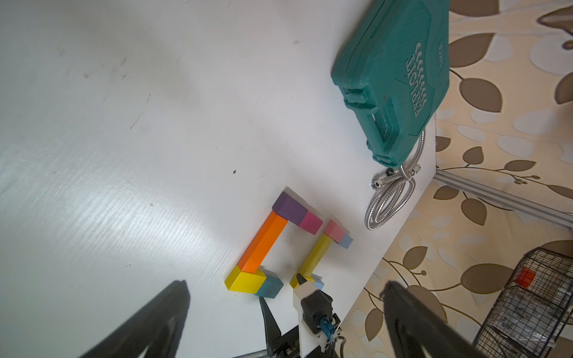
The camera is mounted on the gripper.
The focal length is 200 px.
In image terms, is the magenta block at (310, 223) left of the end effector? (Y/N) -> N
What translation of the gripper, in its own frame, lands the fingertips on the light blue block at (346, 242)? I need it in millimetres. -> You'd move 140 millimetres right, 242 millimetres down and 285 millimetres forward.
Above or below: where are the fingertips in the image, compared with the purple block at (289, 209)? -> The fingertips appear below the purple block at (289, 209) in the image.
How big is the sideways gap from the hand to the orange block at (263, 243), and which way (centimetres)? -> Best guess: 3.2 centimetres left.
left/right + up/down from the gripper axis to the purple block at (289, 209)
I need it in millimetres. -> To center the purple block at (289, 209) on the tool axis, the gripper moves 6 millimetres right and 81 millimetres down.
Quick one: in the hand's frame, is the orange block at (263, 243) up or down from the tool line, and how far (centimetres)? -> The gripper's vertical error to the orange block at (263, 243), expressed in its own frame, is 11.7 centimetres down.
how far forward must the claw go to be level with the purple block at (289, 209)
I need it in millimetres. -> 178 millimetres in the pointing direction.
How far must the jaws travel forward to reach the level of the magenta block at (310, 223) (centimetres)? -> Estimated 20.7 centimetres.
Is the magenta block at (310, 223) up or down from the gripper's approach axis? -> For pointing at the magenta block at (310, 223), the required vertical shift in the gripper's frame is down.
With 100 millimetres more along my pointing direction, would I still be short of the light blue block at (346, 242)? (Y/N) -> Y
